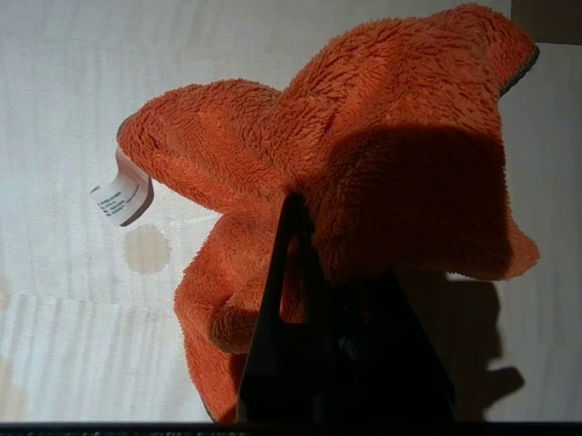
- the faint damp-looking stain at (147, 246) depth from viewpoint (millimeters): 199
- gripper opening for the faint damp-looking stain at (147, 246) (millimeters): 24
